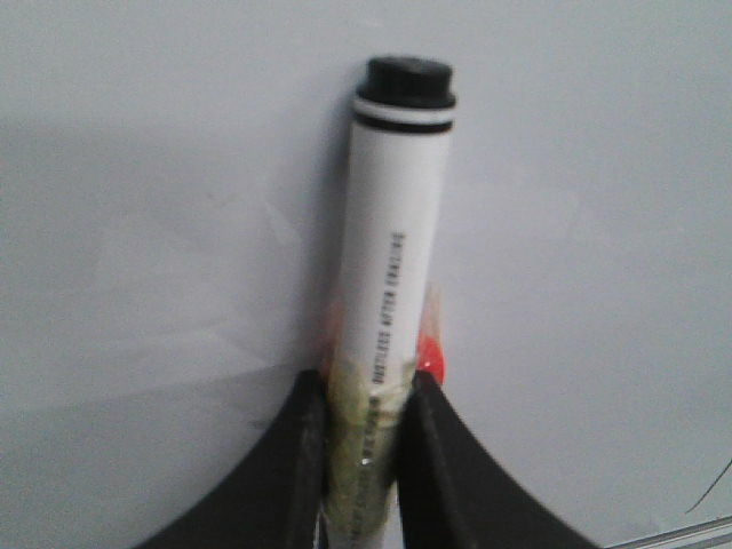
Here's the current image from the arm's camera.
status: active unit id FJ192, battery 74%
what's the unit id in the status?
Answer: it's FJ192
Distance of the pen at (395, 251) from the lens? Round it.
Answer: Approximately 9 cm.
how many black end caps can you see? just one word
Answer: one
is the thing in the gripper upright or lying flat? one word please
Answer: upright
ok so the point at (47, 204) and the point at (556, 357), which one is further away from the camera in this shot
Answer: It would be the point at (556, 357).
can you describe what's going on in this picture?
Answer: a white cylindrical object with a black end and some printed text is held between dark gripper fingers. there's a bit of red showing behind it, and the background is a plain pale grey surface.
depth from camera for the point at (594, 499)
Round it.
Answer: The depth is 20 cm.
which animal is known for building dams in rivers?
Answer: beavers are known for building dams in rivers.
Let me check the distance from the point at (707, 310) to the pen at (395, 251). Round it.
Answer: About 11 cm apart.
